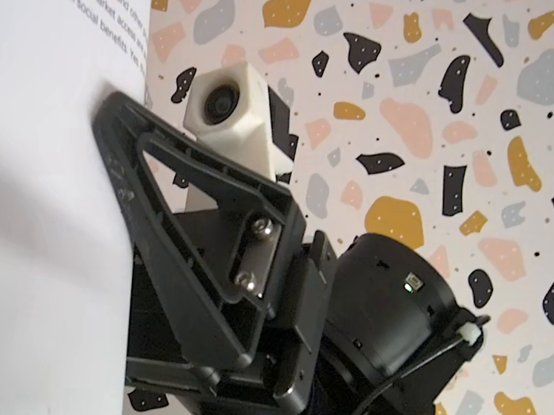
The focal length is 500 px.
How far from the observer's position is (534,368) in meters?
0.626

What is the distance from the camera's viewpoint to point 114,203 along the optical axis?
138mm

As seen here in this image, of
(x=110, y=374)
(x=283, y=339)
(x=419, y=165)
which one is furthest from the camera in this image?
(x=419, y=165)

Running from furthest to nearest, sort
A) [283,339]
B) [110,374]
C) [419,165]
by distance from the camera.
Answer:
[419,165]
[283,339]
[110,374]

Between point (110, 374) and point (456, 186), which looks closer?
point (110, 374)

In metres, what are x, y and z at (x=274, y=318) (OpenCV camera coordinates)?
(-0.002, 0.034, 0.166)

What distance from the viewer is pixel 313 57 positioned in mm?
595

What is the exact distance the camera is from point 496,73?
25.23 inches

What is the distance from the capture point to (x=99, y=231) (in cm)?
13.0

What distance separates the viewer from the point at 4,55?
0.095 metres

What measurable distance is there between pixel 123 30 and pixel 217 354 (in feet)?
0.325

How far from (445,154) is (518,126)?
3.17 inches

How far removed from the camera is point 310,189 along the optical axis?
1.908ft

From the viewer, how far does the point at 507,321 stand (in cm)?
62.3

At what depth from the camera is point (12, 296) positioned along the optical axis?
0.094 metres

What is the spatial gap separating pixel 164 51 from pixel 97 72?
0.441m

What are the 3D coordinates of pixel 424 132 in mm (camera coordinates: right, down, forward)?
(146, -74, 618)

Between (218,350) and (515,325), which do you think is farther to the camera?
(515,325)

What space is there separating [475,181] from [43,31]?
57.6 cm

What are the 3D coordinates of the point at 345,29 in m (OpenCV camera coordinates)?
(0.064, -0.182, 0.605)

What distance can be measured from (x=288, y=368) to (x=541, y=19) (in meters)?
0.606

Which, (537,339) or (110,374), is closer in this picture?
(110,374)

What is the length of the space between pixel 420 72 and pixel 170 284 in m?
0.537
